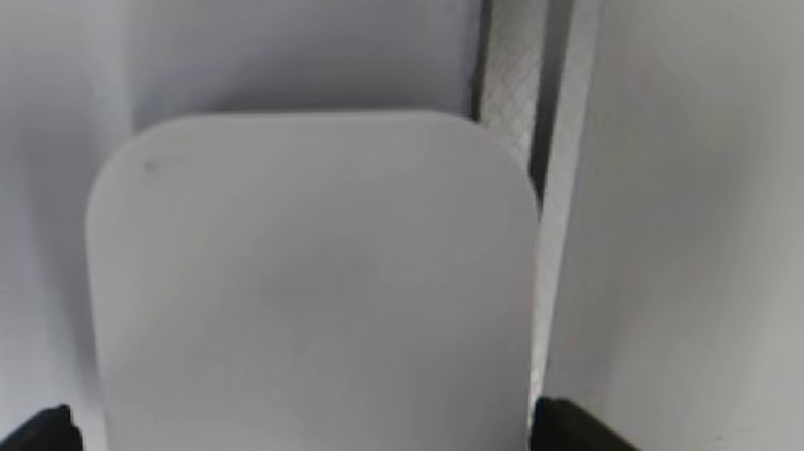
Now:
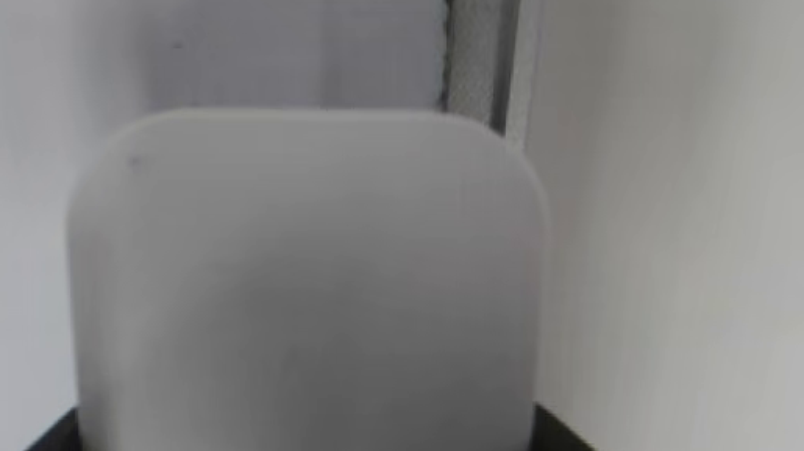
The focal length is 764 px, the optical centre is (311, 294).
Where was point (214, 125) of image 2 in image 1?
moved
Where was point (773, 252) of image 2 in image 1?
out of view
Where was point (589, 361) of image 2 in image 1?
out of view
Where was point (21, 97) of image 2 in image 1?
out of view
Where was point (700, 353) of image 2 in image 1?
out of view
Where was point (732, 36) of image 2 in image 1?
out of view
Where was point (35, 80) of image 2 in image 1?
out of view
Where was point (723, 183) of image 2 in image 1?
out of view
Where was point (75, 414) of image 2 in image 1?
on the gripper
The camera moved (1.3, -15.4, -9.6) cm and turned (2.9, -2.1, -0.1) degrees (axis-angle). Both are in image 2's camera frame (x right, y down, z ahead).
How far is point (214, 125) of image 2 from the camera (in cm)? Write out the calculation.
Same point in image 1: it moved, so can't triangulate
Depth by eye ≈ 9.8 cm
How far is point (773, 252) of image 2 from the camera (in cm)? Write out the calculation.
Same point in image 1: out of view, so can't triangulate
Depth by eye ≈ 18.5 cm
